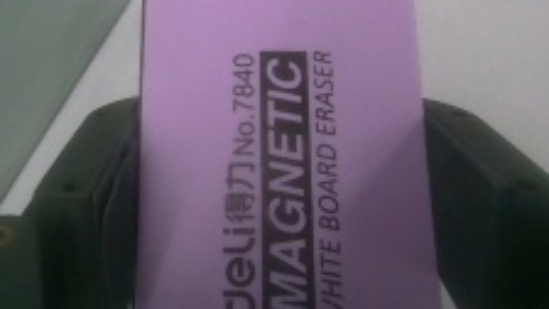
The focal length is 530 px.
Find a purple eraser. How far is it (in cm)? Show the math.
Position in the image: (287, 302)
Endpoints: (143, 150), (422, 150)
Span in the image = 422 − 143 = 279 px
True span ≈ 4.3 cm
Distance from the camera = focal length × true span / span in the image = 530 × 4.3 / 279 = 8.2 cm
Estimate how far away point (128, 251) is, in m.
0.075
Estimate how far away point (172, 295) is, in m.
0.076
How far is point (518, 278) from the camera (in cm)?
6.9
